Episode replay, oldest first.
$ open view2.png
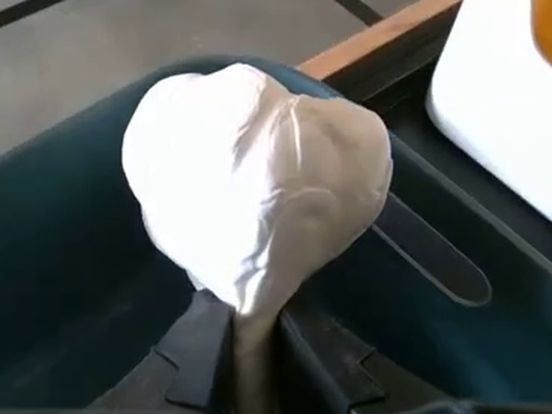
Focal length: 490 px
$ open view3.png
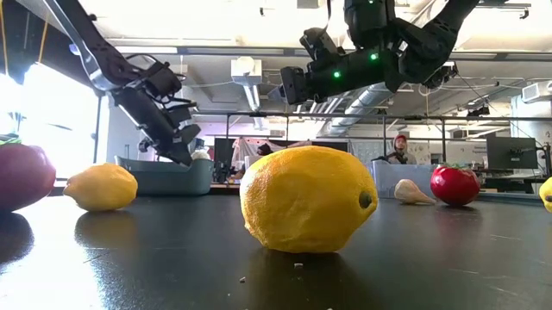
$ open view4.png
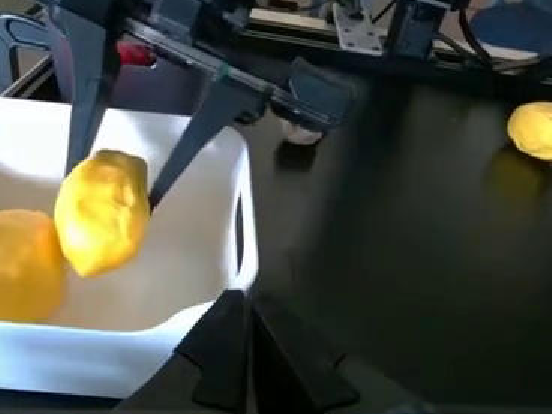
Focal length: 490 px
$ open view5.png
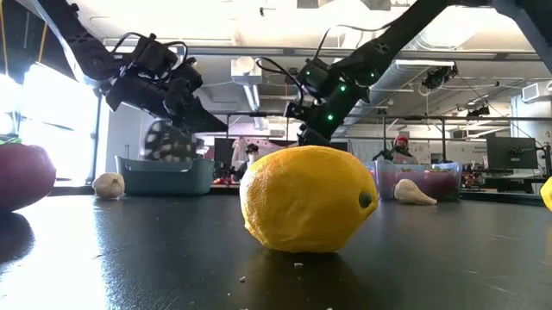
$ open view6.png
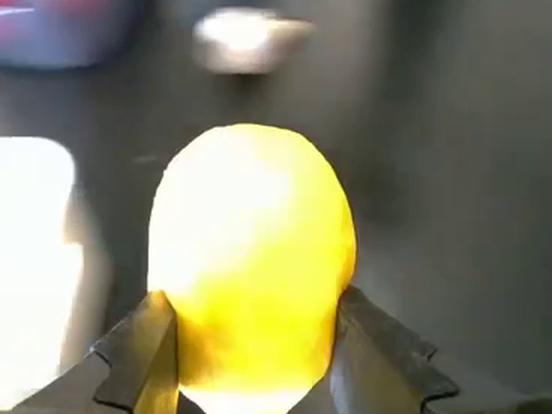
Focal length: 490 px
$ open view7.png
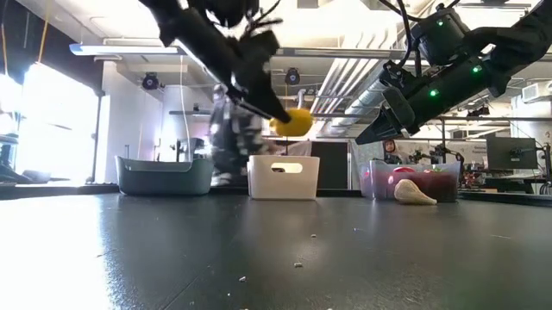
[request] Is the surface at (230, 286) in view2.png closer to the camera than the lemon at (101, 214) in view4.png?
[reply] Yes.
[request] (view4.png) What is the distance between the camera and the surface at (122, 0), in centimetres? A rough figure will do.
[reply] About 22 cm.
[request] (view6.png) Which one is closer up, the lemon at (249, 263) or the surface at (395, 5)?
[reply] The lemon at (249, 263).
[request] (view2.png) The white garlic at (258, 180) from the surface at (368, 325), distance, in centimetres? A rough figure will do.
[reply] About 9 cm.
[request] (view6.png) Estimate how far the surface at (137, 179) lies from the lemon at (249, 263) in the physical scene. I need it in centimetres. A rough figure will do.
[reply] About 21 cm.
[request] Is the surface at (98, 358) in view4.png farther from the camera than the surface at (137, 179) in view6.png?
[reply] No.
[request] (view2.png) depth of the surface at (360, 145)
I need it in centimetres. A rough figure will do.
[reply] About 10 cm.
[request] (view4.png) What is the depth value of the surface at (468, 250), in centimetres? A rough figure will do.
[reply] About 36 cm.
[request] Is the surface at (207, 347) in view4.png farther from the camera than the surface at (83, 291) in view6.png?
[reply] No.
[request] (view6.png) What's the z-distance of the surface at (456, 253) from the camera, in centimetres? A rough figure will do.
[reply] About 25 cm.
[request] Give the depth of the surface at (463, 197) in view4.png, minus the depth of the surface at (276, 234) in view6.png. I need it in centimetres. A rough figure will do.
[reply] 33 cm.
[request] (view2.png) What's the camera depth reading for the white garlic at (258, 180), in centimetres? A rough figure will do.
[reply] About 9 cm.
